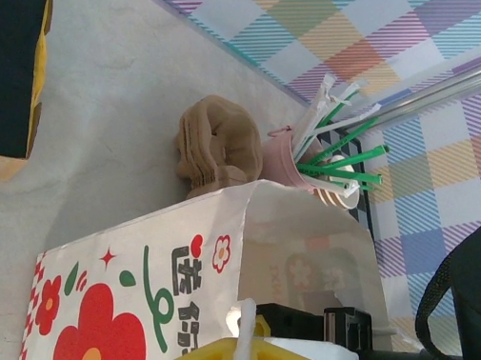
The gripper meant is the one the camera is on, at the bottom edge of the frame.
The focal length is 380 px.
[request] Distance the end effector must still advance to draw level with the bag seen at (138, 293)?
[reply] Roughly 9.7cm ahead of the tips.
[request] Is the target, the bag seen at (138, 293), left or right of where the fingers are?
[reply] Confirmed: left.
